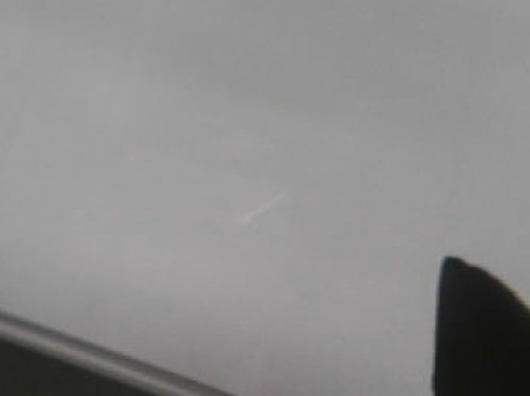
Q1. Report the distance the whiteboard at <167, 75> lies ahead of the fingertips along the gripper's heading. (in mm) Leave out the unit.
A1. 231

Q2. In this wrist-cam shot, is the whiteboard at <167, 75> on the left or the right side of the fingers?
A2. left

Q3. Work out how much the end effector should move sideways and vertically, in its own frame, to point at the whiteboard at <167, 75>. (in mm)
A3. 15 to the left, 21 down

